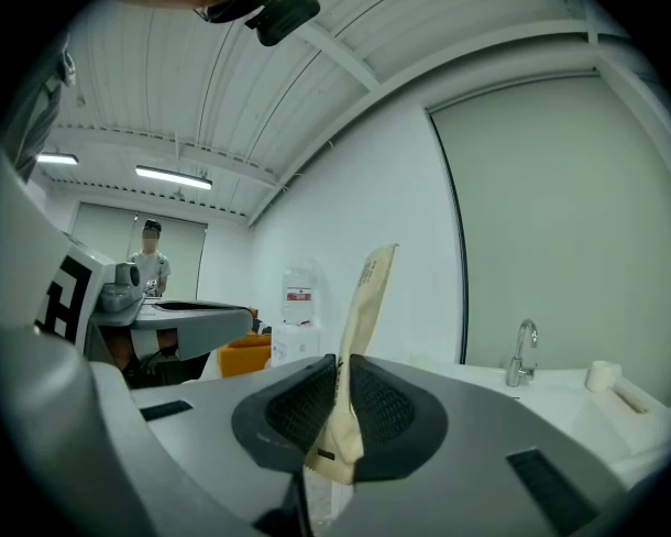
Distance of the surface at (437, 196) from the lens?
2.5 ft
Distance of the surface at (300, 292) from the lens?
4.3 ft
Distance of the surface at (242, 278) from the lens?
12.1 ft
Distance of the surface at (284, 333) from the lens?
3.9 ft
Distance of the surface at (333, 194) from the lens?
5.0 ft
Distance of the surface at (480, 161) from the lens?
2.4 ft
